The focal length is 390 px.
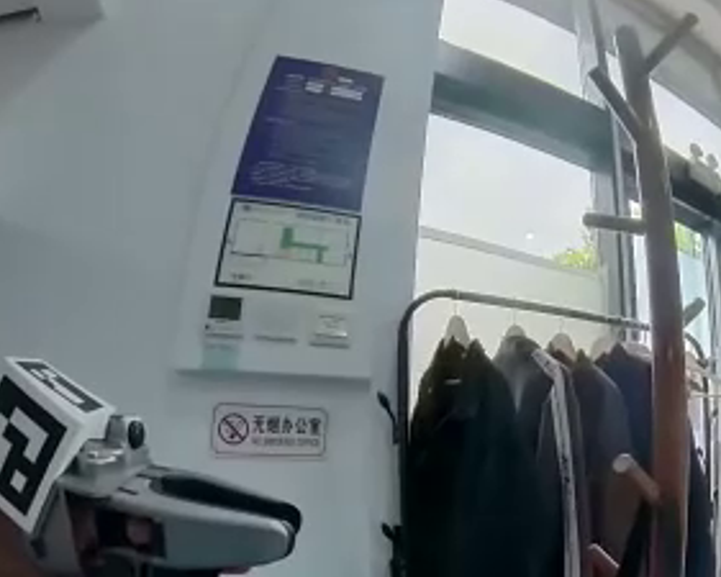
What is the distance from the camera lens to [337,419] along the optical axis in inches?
32.82

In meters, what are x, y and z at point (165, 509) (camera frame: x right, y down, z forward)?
(-0.111, 0.105, 0.188)

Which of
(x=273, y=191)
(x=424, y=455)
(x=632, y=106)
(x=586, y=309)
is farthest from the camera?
(x=586, y=309)

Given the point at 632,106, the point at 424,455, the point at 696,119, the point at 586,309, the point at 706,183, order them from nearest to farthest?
the point at 632,106 → the point at 424,455 → the point at 586,309 → the point at 706,183 → the point at 696,119

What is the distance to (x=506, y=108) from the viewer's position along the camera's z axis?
5.108 feet

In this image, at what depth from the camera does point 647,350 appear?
2.782 feet

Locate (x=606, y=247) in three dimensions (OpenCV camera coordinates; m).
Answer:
(1.019, -0.237, 1.485)

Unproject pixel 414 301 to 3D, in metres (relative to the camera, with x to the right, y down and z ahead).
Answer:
(0.119, 0.027, 0.901)

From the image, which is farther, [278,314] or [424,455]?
[278,314]

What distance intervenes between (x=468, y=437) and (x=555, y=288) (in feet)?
3.192

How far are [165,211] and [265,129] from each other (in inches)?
11.75

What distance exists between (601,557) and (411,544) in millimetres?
512

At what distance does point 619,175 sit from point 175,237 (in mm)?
1688

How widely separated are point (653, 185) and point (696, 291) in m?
1.865

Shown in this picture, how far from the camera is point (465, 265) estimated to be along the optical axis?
1.376 meters

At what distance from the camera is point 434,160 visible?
150.2 centimetres

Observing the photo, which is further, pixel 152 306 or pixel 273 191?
pixel 273 191

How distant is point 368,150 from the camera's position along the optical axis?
3.410ft

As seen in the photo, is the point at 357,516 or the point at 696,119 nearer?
the point at 357,516

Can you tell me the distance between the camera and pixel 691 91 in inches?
92.94

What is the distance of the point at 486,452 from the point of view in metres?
0.605

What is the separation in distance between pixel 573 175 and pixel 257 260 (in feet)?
4.710

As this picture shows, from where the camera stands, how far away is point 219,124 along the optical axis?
1023 millimetres
